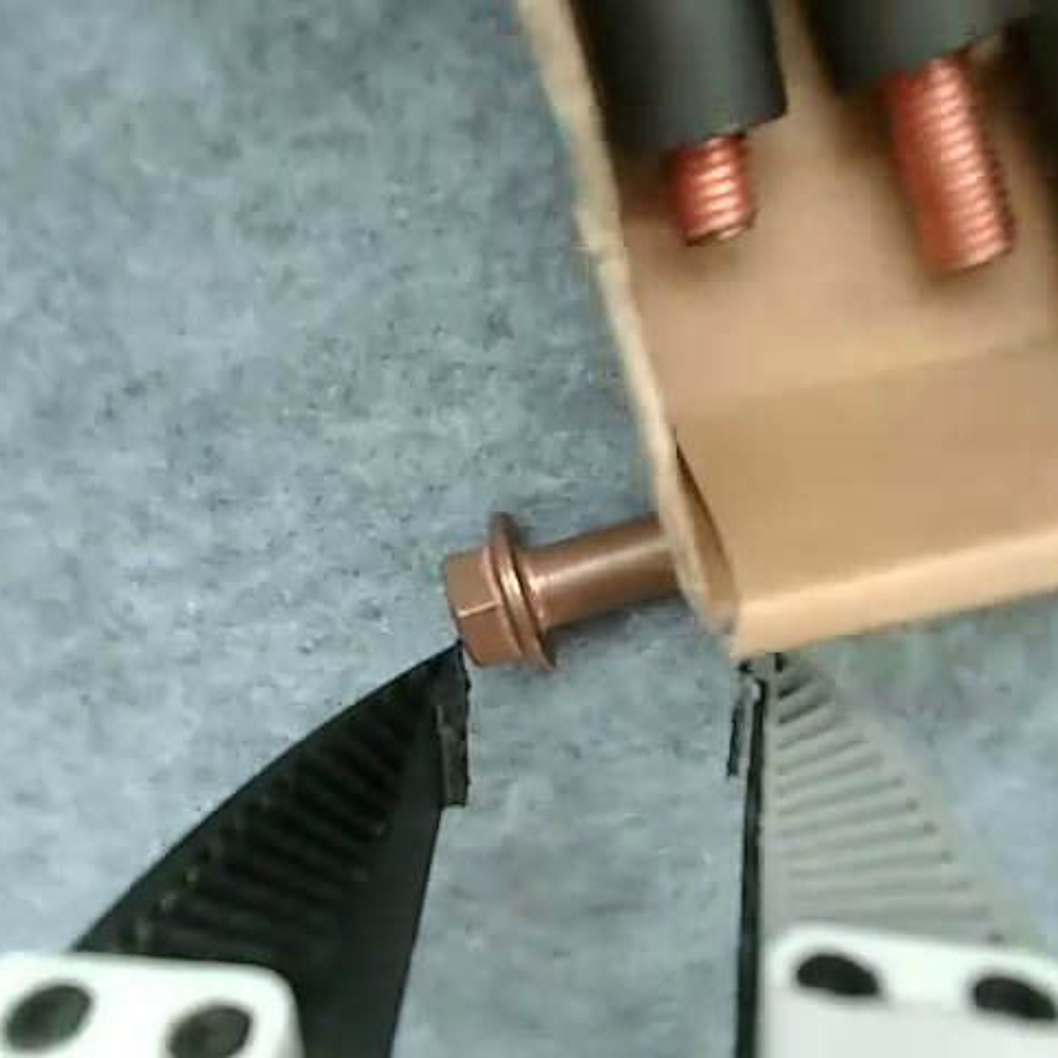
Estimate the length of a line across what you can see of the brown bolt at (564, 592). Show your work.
Real size ≈ 2.7 cm
Edge pixels: (445, 589), (657, 595)
Apparent size = √((657 − 445)² + (595 − 589)²) = 212 px
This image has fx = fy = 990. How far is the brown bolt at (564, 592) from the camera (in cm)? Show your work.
Depth = focal length × real size ÷ apparent size = 990 × 2.7 ÷ 212 = 12.6 cm
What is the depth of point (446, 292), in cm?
12.0
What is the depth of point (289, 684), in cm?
13.8
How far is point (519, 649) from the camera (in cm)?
12.2
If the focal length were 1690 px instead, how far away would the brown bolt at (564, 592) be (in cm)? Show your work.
Depth = focal length × real size ÷ apparent size = 1690 × 2.7 ÷ 212 = 21.5 cm
